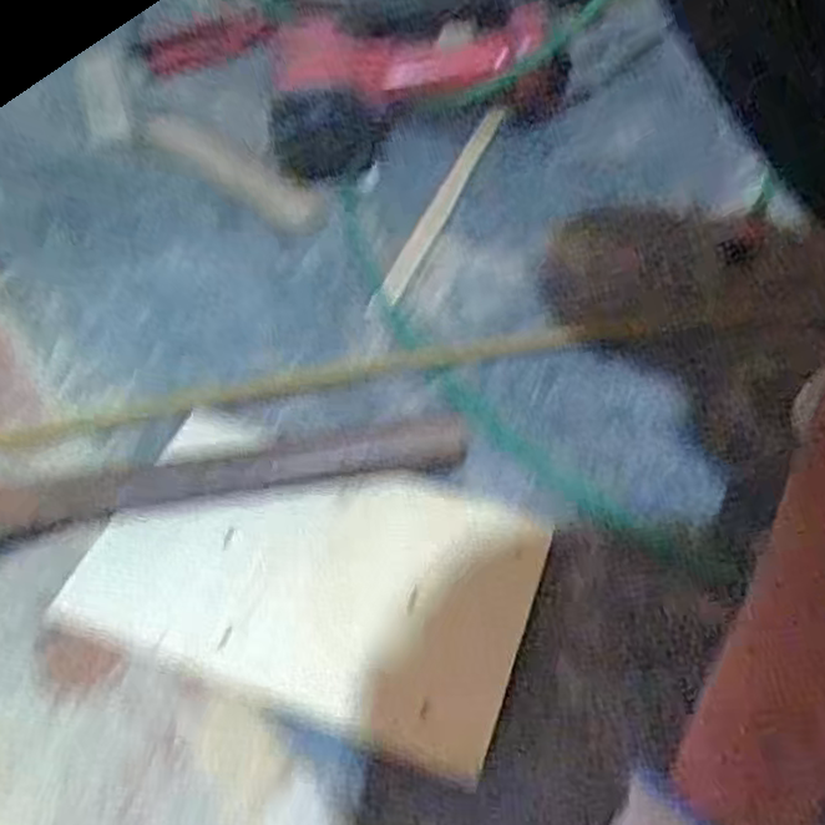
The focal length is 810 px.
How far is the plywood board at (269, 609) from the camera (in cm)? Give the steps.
Edge pixels: (111, 519), (510, 677)
Real size ≈ 25.7 cm
Apparent size = √((510 − 111)² + (677 − 519)²) = 429 px
Depth = focal length × real size ÷ apparent size = 810 × 25.7 ÷ 429 = 48.5 cm
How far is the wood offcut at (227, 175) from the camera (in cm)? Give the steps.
Edge pixels: (144, 123), (320, 221)
Real size ≈ 17.8 cm
Apparent size = √((320 − 144)² + (221 − 123)²) = 201 px
Depth = focal length × real size ÷ apparent size = 810 × 17.8 ÷ 201 = 71.7 cm
